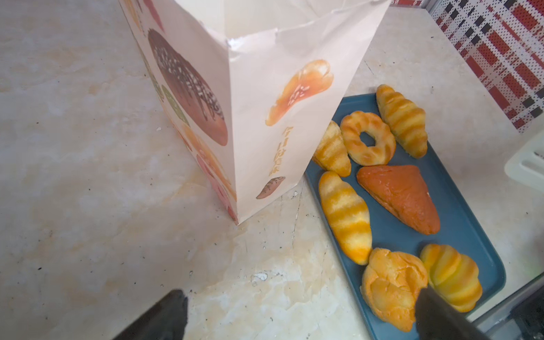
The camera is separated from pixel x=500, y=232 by 38.1 centimeters.
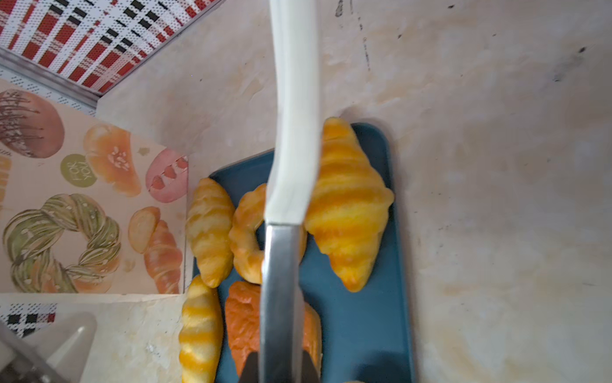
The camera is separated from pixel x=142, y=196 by 37.9 centimeters.
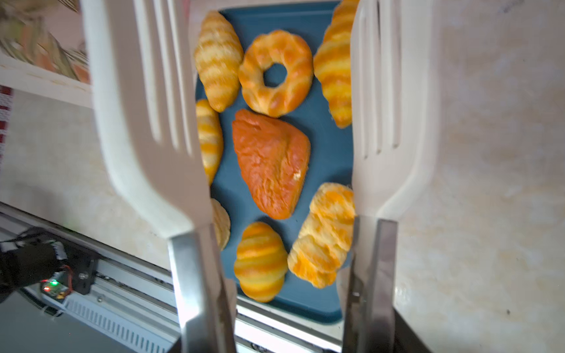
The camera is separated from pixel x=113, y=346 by 40.3 centimeters.
